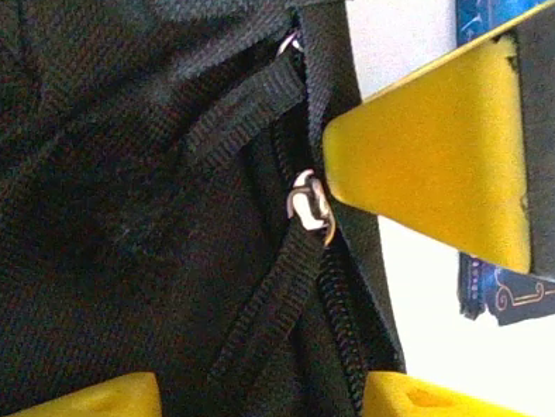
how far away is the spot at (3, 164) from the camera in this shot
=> It's roughly 79 mm from the lens.
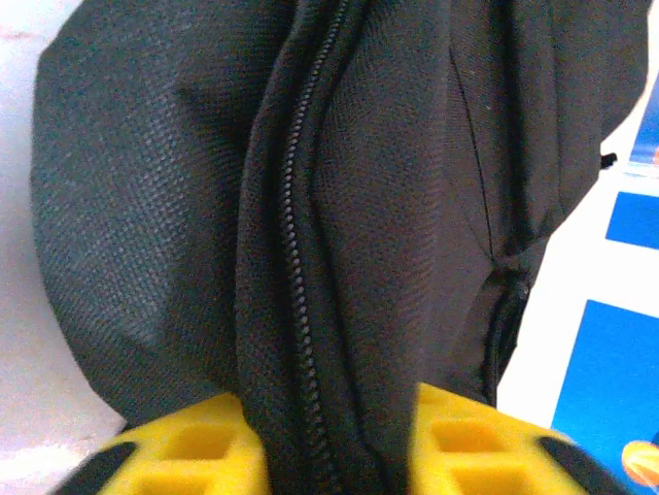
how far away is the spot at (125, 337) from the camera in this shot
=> It's roughly 79 mm from the lens.
